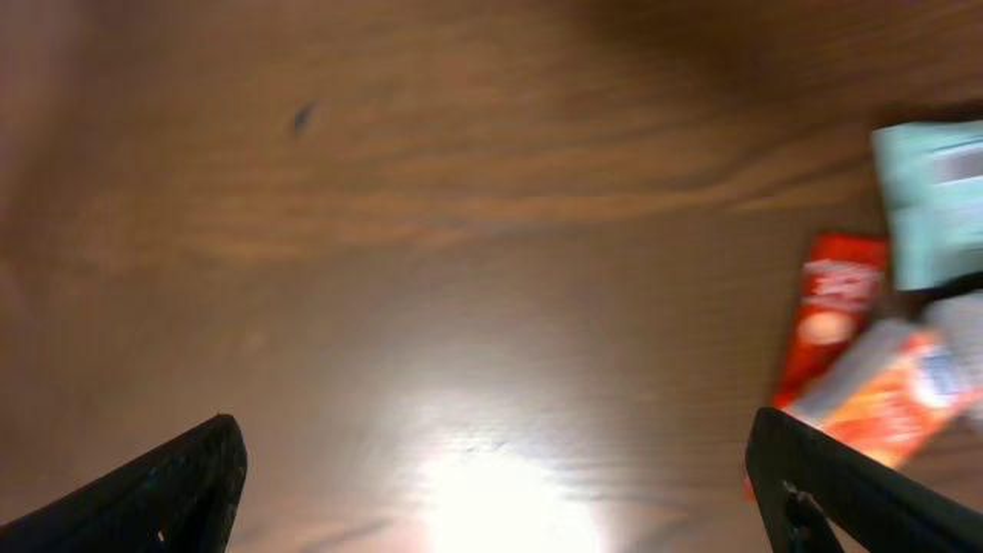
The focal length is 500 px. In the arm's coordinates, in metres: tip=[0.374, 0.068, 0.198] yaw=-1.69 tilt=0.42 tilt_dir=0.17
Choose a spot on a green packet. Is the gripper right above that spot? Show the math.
Green packet: at (930, 152)
Going straight down, the gripper lands at: (531, 322)
Error right in the image: about 0.198 m
Error up in the image: about 0.093 m
Image right, in the arm's axes = (cos(yaw), sin(yaw)) = (cos(-1.69), sin(-1.69)) = (-0.119, -0.993)
Image up, in the arm's axes = (-sin(yaw), cos(yaw)) = (0.993, -0.119)
Move = error right * image right + error up * image up = 0.198 * (-0.119, -0.993) + 0.093 * (0.993, -0.119) = (0.069, -0.208) m
Goal = tip + move = (0.374, 0.068) + (0.069, -0.208) = (0.443, -0.140) m
Distance to move = sqrt(0.069^2 + (-0.208)^2) = 0.219 m
Lined up (within 0.02 m)? 0.219 >= 0.02, so no
